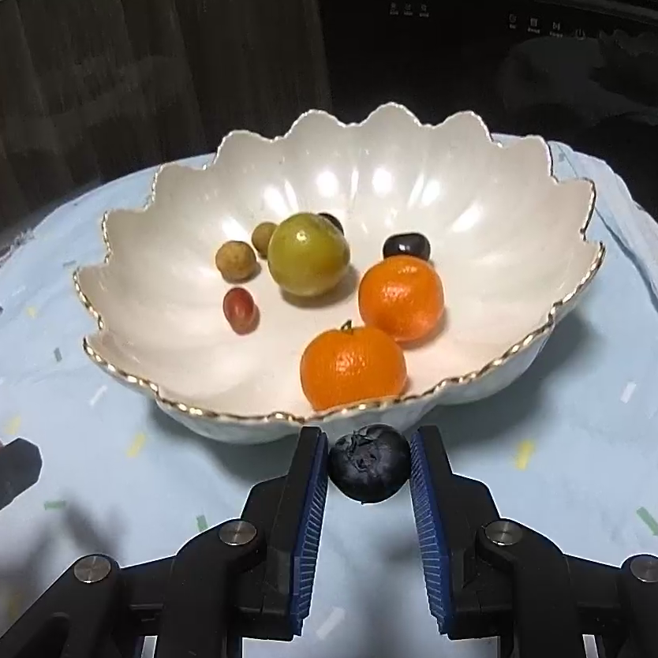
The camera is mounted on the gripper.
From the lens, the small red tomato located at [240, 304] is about twenty-seven centimetres away.
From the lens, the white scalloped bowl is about twenty-eight centimetres away.
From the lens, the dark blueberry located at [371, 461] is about eleven centimetres away.
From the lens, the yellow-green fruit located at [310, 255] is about twenty-six centimetres away.
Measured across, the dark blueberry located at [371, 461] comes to two centimetres.
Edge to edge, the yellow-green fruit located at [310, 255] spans five centimetres.
